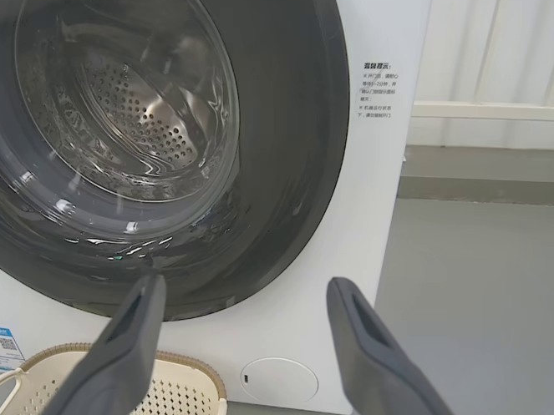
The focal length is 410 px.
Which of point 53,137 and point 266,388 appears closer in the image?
point 53,137

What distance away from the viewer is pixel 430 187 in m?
1.189

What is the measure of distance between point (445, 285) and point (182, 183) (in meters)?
0.645

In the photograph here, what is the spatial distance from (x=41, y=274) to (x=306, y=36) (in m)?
0.382

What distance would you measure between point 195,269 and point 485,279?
70.9 cm

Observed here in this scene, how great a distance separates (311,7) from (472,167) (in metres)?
1.051

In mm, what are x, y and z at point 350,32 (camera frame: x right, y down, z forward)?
(58, -140, 343)

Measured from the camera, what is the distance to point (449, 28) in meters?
1.105

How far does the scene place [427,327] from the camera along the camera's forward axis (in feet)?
2.534

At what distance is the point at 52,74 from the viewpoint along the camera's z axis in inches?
16.66

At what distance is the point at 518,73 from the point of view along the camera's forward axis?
3.804ft

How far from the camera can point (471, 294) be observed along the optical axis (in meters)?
0.859

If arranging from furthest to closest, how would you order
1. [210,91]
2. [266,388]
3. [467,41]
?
[467,41], [266,388], [210,91]

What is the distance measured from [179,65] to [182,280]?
219 mm

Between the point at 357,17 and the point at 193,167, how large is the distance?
0.221 meters

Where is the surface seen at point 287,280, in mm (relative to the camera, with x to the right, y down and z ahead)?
(10, 83, 472)

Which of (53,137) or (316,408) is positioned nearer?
(53,137)

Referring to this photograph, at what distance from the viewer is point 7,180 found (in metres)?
0.427

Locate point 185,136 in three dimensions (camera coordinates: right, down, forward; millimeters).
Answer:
(-100, -77, 445)

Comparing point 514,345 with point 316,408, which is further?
point 514,345

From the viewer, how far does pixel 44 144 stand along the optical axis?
0.462 meters

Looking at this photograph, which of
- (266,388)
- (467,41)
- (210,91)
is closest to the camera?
(210,91)

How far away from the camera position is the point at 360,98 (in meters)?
0.369
